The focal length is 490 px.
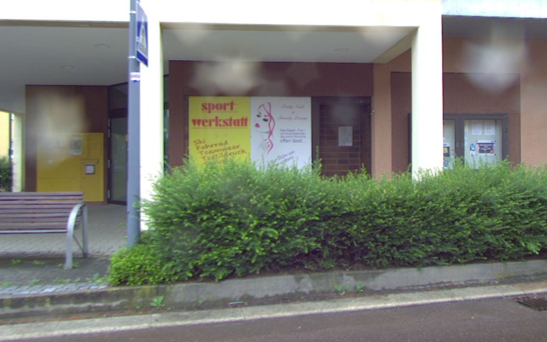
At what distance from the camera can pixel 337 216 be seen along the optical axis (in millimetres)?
5494

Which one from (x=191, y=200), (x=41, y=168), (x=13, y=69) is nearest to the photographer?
(x=191, y=200)

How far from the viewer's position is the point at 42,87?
40.8 ft

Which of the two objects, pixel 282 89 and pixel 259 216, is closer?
pixel 259 216

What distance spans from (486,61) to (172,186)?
726cm

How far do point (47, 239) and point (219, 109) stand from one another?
372cm

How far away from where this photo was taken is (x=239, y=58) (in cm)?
936

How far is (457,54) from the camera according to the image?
9.62m

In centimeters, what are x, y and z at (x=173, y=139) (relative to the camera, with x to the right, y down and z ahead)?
(-188, -58, 942)

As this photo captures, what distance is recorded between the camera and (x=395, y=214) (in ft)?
18.4

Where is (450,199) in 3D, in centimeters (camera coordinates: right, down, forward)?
(209, 33, 575)

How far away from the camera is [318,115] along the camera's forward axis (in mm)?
10546

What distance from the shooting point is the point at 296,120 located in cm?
963

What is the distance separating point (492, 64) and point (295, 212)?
6.56 metres

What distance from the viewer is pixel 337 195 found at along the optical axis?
5532 millimetres

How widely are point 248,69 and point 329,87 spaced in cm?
160

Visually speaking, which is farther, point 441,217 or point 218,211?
point 441,217

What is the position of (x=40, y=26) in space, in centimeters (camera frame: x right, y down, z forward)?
(-336, -201, 719)

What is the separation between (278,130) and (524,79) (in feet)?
16.7

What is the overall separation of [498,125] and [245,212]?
22.4 ft

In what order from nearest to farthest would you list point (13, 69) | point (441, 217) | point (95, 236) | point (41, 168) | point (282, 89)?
1. point (441, 217)
2. point (95, 236)
3. point (282, 89)
4. point (13, 69)
5. point (41, 168)

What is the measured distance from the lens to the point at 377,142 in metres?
9.64

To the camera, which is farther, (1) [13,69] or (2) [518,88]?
(1) [13,69]
